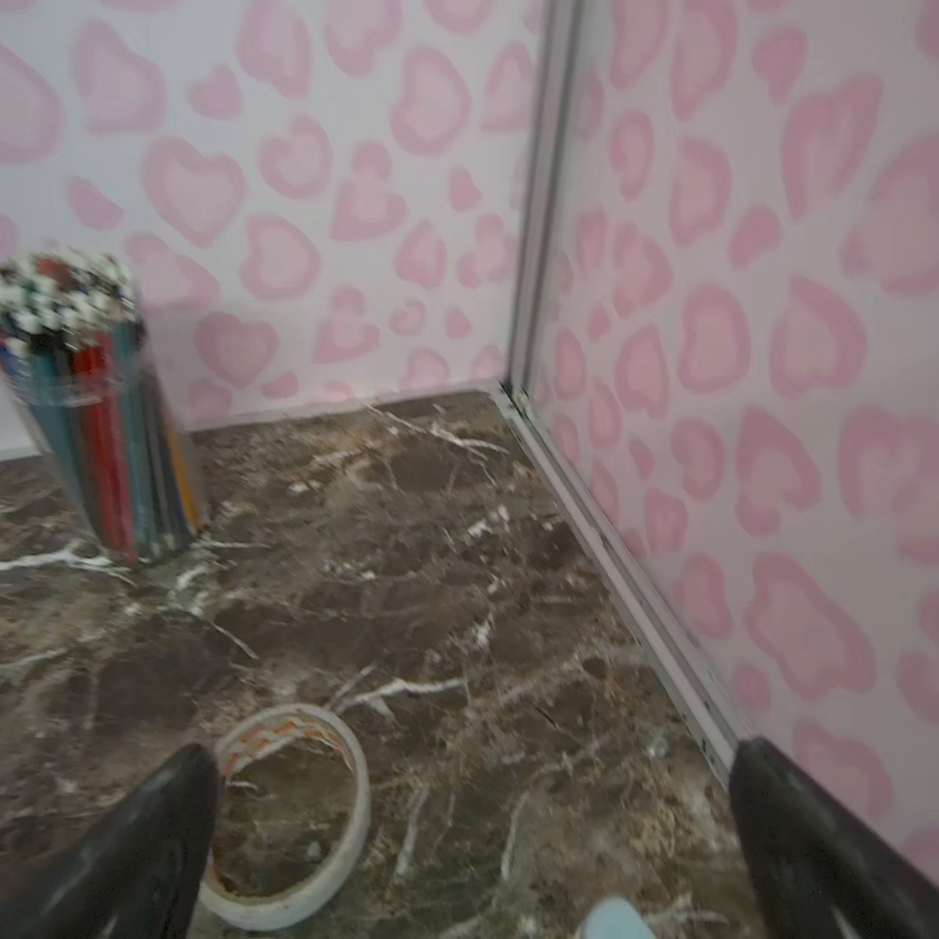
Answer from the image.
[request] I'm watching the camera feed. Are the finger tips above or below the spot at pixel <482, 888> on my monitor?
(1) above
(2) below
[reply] 1
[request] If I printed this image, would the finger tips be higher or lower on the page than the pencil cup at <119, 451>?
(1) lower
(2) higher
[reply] 1
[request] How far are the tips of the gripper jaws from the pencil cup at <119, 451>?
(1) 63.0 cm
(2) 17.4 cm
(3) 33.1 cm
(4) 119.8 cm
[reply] 3
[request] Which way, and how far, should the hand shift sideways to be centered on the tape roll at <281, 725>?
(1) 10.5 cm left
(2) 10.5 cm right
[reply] 1
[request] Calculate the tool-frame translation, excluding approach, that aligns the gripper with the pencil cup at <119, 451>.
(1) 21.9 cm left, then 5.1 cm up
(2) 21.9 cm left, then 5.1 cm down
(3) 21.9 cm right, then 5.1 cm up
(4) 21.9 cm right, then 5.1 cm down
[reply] 2
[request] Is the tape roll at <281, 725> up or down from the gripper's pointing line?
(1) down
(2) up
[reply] 1
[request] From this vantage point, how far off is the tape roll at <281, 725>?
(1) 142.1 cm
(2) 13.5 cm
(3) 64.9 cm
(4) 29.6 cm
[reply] 4
